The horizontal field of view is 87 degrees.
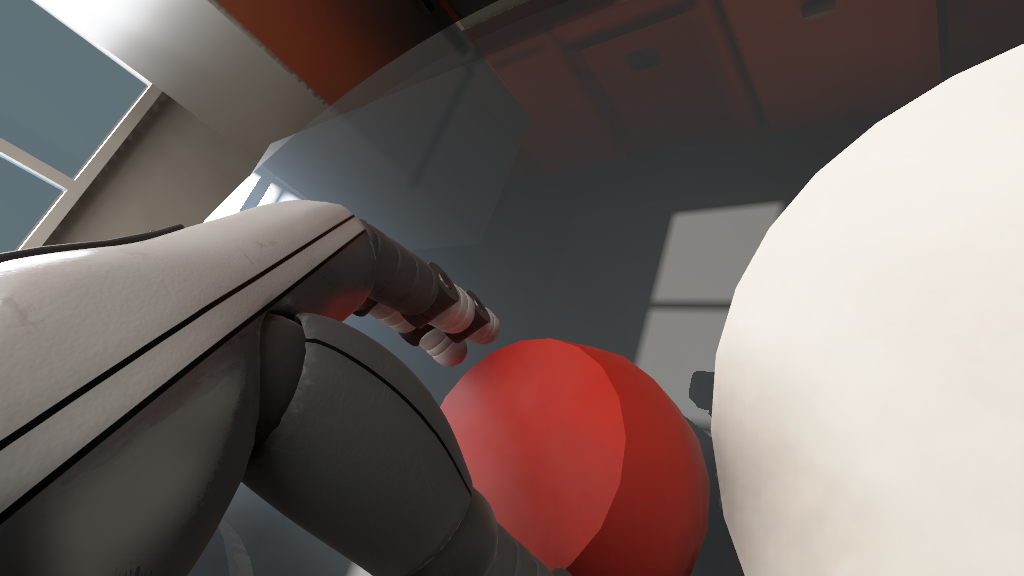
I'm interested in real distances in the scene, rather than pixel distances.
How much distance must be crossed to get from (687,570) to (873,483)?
56 mm

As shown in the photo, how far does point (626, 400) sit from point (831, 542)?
63mm

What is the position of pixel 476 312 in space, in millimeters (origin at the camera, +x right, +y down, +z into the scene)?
(-12, 9, 190)

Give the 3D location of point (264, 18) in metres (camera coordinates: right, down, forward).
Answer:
(-0.719, -0.782, 1.574)

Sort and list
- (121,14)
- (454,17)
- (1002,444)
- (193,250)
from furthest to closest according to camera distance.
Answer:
(454,17)
(121,14)
(1002,444)
(193,250)

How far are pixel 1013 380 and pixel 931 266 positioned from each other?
39 millimetres

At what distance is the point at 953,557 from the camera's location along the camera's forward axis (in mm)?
126

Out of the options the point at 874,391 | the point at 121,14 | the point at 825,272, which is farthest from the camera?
the point at 121,14

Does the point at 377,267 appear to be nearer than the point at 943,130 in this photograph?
Yes

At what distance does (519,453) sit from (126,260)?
10.8 cm

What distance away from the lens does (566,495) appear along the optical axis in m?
0.14

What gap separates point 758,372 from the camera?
0.17 metres

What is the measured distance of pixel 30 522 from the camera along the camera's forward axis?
0.153 ft

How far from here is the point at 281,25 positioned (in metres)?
1.61

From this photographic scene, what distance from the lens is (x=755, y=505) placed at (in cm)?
15.7

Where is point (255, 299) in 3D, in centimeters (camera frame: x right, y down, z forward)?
(-3.8, 0.2, 8.0)

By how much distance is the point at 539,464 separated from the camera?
0.14 meters

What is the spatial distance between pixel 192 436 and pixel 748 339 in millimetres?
169

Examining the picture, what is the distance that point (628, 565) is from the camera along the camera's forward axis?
0.14 metres

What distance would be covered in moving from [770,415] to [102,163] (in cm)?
307.9

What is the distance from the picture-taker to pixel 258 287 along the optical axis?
3.26 inches

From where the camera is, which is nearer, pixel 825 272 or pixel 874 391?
pixel 874 391

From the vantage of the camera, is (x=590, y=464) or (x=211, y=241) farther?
(x=590, y=464)
